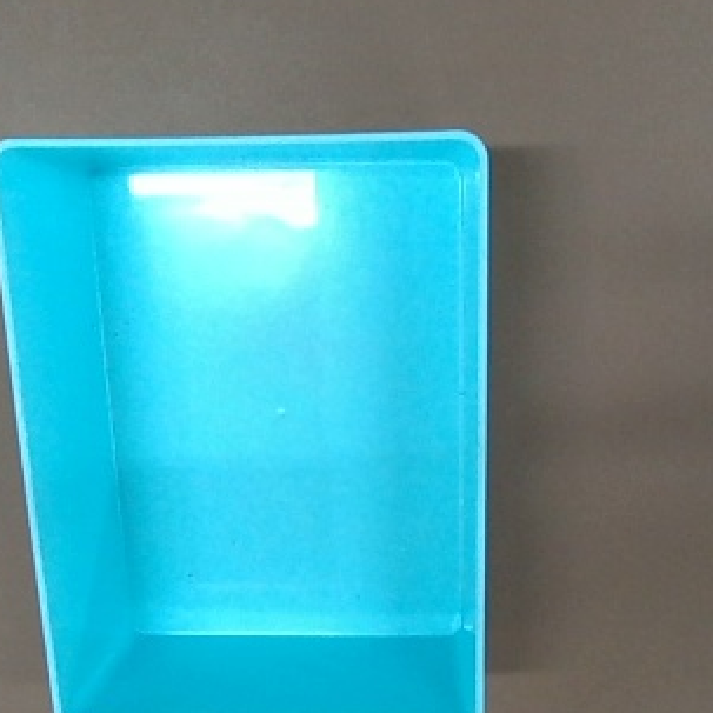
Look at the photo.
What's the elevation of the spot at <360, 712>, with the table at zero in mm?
It's 86 mm up.
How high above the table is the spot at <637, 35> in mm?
It's 0 mm up.
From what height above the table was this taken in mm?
The camera is at 552 mm.
